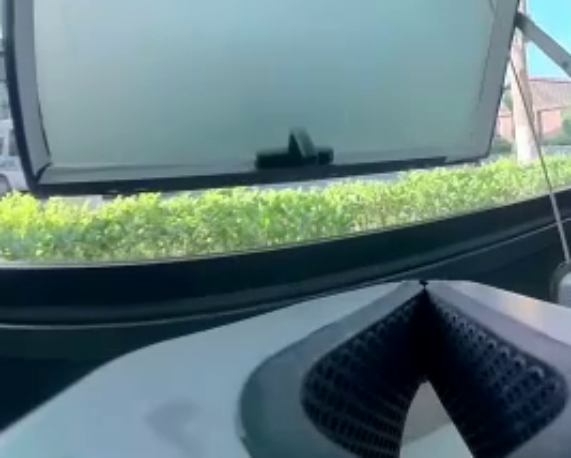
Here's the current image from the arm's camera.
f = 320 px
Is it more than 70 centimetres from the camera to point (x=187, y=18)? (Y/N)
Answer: N
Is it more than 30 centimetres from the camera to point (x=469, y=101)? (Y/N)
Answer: Y
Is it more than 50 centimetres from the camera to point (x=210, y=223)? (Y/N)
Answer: Y
